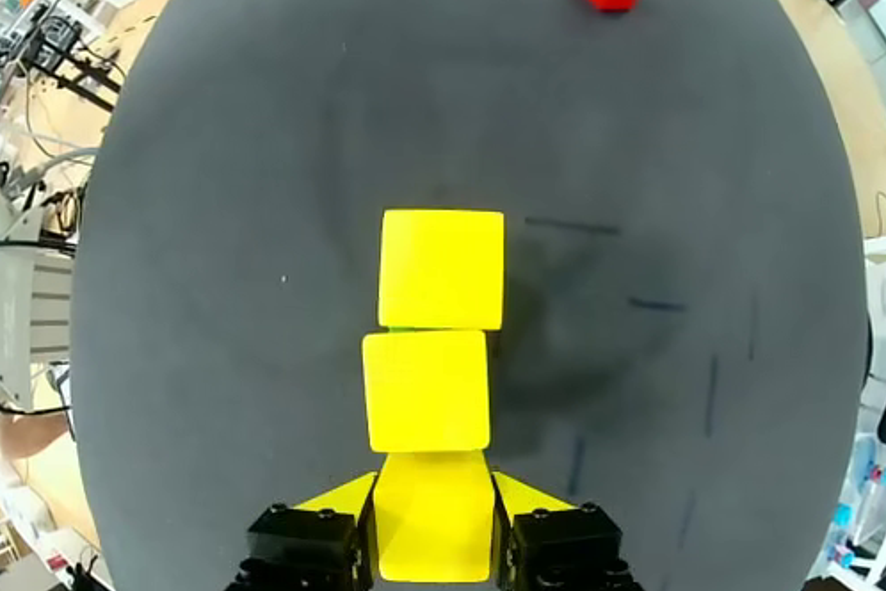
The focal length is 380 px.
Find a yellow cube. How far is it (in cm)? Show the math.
Pixel: (442, 255)
Endpoints: (381, 269), (502, 269)
Apparent span = 502 − 381 = 121 px
True span ≈ 3.0 cm
Distance from the camera = focal length × true span ÷ apparent span = 380 × 3.0 ÷ 121 = 9.4 cm
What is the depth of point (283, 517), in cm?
6.9
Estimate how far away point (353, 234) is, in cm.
18.0
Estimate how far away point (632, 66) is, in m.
0.17
